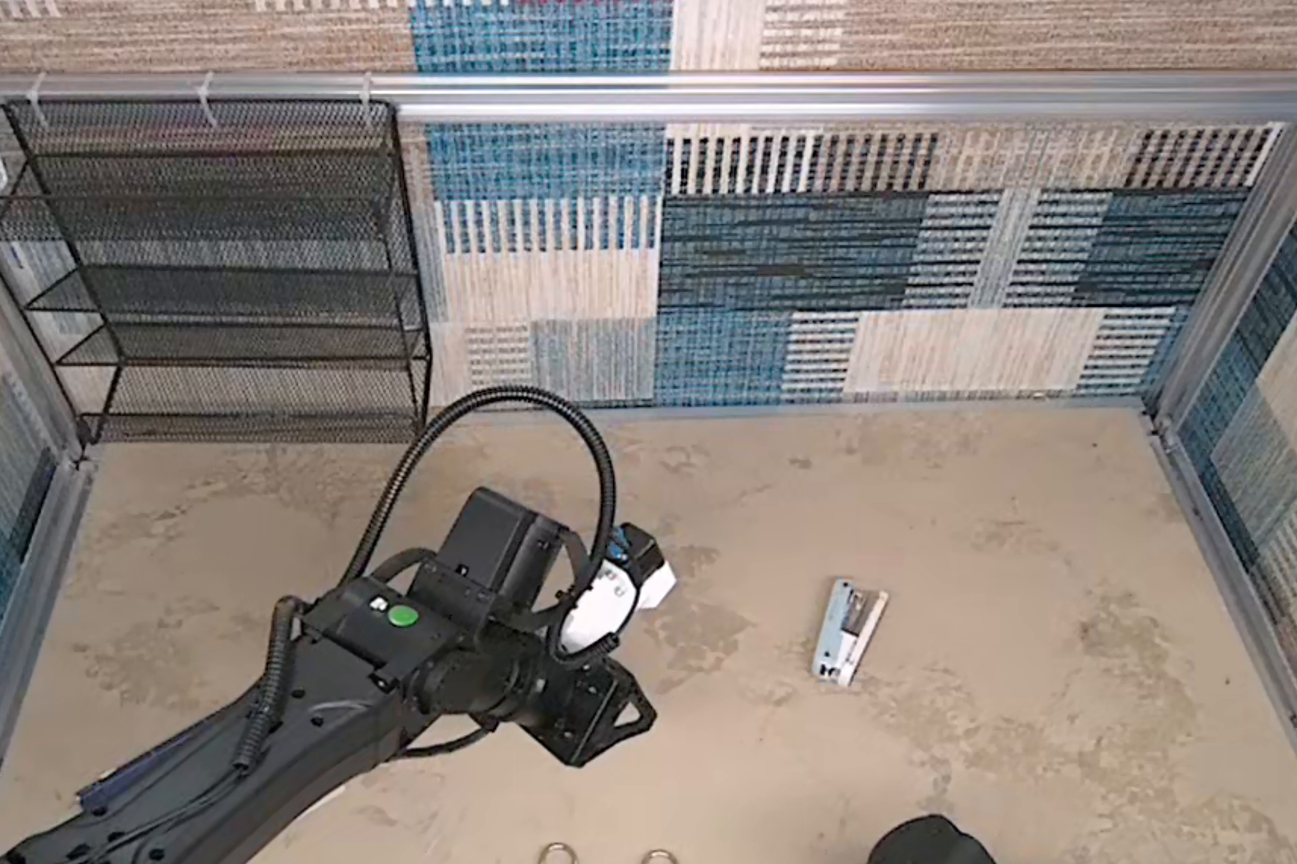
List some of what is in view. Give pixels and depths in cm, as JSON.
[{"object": "grey stapler", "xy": [854, 613], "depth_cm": 105.0}, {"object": "black mesh shelf rack", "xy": [203, 271], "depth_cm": 113.2}]
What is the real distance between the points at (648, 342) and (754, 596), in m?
0.311
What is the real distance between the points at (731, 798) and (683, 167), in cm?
57.0
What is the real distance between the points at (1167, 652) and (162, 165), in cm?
101.4
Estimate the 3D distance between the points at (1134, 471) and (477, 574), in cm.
85.7
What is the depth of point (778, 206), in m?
1.100
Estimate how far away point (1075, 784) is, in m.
0.965
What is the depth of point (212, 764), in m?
0.499
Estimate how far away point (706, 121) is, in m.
1.029
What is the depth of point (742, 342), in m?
1.227
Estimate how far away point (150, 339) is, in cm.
118.2
